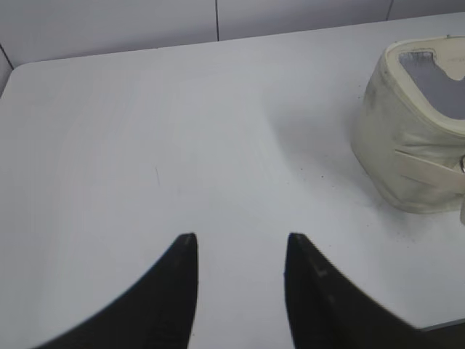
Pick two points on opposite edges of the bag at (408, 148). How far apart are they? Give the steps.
Actual size ≈ 18.9 cm
Opposite edges: (408, 41), (408, 211)
Size in pixels = 211 - 41 = 170 px
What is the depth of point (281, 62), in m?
0.644
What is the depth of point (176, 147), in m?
0.502
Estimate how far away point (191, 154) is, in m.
0.491
